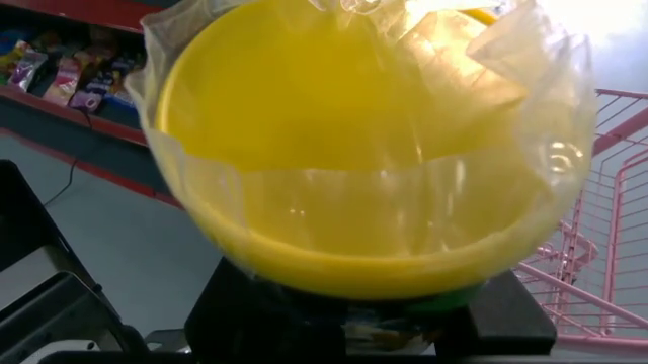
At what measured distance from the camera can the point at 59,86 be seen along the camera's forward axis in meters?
1.032

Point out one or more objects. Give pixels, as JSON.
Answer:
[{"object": "yellow lid", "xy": [334, 152]}]

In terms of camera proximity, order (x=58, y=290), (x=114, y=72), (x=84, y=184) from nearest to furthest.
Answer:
1. (x=58, y=290)
2. (x=114, y=72)
3. (x=84, y=184)

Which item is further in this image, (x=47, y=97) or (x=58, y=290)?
(x=47, y=97)

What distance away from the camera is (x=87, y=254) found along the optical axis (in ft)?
4.374

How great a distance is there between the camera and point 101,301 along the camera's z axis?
414 millimetres

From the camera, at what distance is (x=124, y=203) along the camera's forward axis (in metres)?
1.409

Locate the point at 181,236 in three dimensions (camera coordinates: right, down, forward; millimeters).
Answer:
(-559, 209, 1318)

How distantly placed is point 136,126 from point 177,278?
613 mm

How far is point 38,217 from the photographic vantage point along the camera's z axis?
17.38 inches

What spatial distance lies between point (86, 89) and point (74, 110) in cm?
7.7

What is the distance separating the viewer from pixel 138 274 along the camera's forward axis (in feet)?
4.177

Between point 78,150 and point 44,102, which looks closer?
point 44,102

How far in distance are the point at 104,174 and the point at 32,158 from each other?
0.489 metres

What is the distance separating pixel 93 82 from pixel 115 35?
0.203m

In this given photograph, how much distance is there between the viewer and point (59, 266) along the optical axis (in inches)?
15.99

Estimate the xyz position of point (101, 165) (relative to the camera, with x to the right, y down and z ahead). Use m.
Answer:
(-0.922, -0.077, 1.383)

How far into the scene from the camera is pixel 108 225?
1376 millimetres
